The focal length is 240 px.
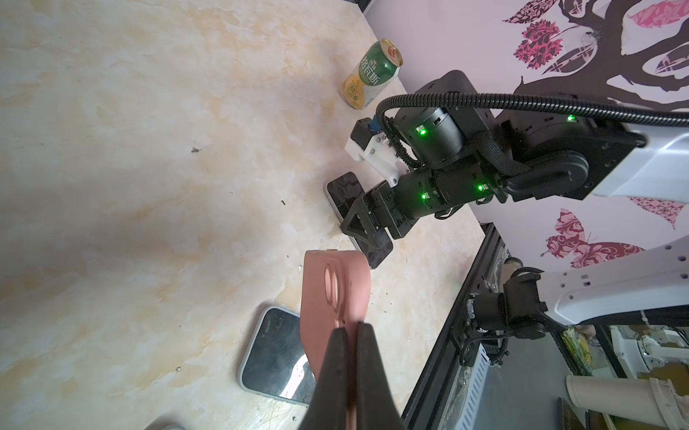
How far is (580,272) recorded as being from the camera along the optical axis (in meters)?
0.361

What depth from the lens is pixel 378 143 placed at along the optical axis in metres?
0.306

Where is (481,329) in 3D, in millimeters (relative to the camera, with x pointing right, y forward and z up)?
(262, 472, -228)

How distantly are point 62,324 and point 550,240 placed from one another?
894 millimetres

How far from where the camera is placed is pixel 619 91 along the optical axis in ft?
1.636

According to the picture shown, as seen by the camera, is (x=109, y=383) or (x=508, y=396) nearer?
(x=109, y=383)

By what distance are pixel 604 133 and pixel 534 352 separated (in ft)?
2.170

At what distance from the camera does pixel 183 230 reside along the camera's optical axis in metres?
0.247

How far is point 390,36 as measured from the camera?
2.399ft

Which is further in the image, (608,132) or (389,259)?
(389,259)

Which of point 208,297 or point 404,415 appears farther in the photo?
point 404,415

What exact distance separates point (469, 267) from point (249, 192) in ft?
1.692

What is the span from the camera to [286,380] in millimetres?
251

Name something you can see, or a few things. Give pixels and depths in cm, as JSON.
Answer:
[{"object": "pink phone case", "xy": [336, 282], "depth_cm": 10.3}]

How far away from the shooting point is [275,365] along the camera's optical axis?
0.249 m

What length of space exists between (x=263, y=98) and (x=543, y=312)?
0.536m

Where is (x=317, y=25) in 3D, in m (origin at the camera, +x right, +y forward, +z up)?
(-0.064, 0.521, 0.365)

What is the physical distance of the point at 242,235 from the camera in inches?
11.04
